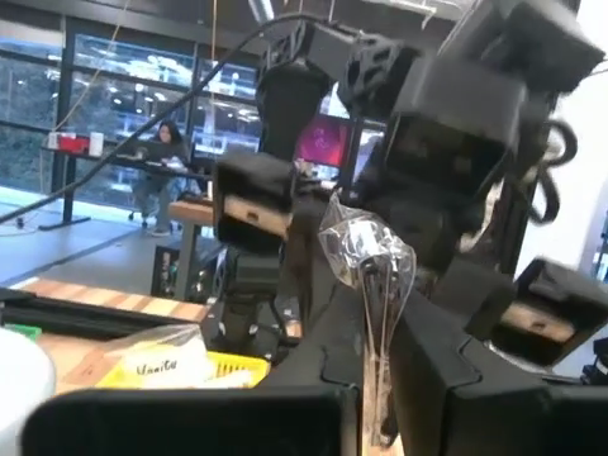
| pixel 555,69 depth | 18 centimeters. |
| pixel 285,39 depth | 46 centimeters. |
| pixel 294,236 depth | 19 centimeters. |
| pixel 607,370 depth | 60 centimeters. |
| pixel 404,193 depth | 18 centimeters. |
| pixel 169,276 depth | 244 centimeters. |
